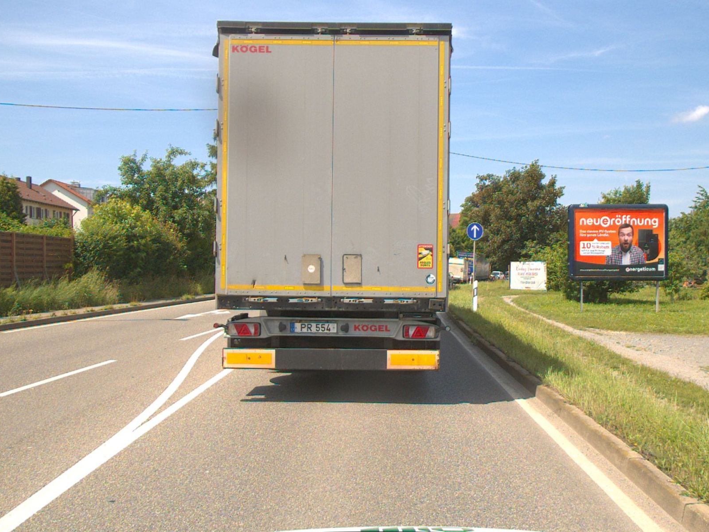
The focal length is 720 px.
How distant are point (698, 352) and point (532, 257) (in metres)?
30.6

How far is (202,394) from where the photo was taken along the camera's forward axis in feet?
27.7

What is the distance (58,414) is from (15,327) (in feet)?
31.0

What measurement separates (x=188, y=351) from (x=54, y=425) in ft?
18.3

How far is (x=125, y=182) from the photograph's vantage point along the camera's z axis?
31.9 meters

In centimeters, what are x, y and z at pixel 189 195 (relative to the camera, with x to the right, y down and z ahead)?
(-757, -309, 3320)

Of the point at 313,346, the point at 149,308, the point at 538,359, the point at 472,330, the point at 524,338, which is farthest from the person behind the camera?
the point at 149,308

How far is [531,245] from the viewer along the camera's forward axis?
49697 millimetres

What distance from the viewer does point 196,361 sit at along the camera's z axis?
11.1 m

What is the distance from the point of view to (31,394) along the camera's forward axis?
8.31 m

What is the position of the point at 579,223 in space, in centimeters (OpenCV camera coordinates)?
(880, -160, 2773)

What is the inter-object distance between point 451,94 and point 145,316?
14033mm

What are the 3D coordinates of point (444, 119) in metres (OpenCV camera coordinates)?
(0.97, -1.50, 7.68)

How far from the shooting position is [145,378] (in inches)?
374

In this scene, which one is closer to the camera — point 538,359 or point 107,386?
point 107,386

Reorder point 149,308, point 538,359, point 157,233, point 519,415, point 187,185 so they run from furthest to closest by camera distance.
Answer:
point 187,185 → point 157,233 → point 149,308 → point 538,359 → point 519,415

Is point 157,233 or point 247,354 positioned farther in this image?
point 157,233

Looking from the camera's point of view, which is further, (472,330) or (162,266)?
(162,266)

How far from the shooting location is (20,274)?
19924 millimetres

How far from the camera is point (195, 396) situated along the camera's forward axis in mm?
8259

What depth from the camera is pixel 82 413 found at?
734cm

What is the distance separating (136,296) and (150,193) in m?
9.13

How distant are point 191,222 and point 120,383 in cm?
2325
